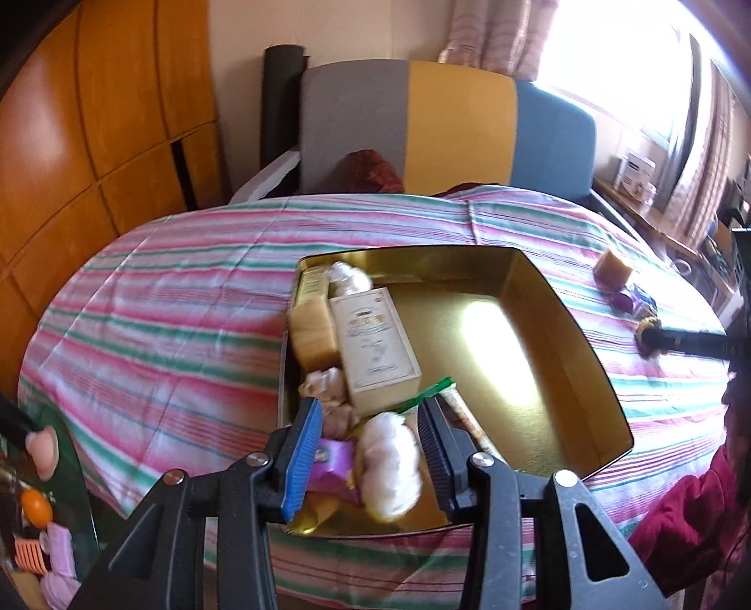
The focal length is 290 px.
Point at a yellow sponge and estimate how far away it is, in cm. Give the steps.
Pixel: (311, 323)
Edge pixels: (290, 338), (334, 329)
Apparent span = √((334 - 290)² + (338 - 329)²) = 45 px
True span ≈ 3.7 cm
Distance from the camera = focal length × true span / apparent span = 290 × 3.7 / 45 = 23.8 cm
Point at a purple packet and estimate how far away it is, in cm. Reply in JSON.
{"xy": [332, 475], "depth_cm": 17.1}
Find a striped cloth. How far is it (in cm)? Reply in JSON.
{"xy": [155, 352], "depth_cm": 28.4}
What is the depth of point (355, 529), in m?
0.175
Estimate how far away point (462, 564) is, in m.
0.151
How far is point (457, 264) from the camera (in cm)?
33.9
